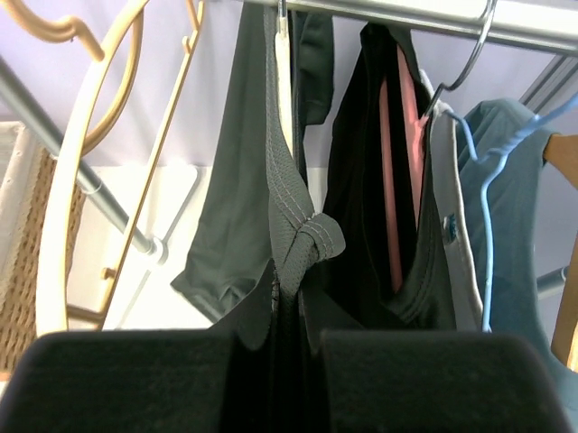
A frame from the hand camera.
Query: Which object lies further away from the lens, pixel column 517, row 368 or pixel column 508, row 80?
Result: pixel column 508, row 80
Query: distance camera pixel column 111, row 228
In centimetres, please.
Result: 64.4
Query: Compared with pixel column 133, row 271, is pixel column 102, row 73 closer to the camera?
Result: Yes
Query: Tell me which of pixel column 188, row 263 and pixel column 3, row 219 is more distant from the lens.
Result: pixel column 188, row 263
Query: How long would a straight line from pixel column 111, row 228 to pixel column 508, row 80 be, in centimetres?
Result: 70.1
Query: Can you measure pixel column 133, row 271 to pixel column 102, row 73, in centimetres?
Result: 43.7
